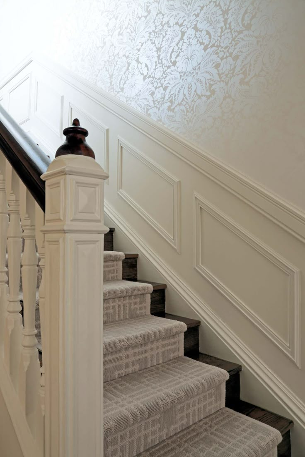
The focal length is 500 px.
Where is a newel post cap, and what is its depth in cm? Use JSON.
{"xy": [74, 167], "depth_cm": 149.7}
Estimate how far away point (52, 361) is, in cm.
152.9
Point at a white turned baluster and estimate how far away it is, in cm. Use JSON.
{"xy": [30, 315], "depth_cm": 168.9}
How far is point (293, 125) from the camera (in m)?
2.342
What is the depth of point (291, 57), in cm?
235.8
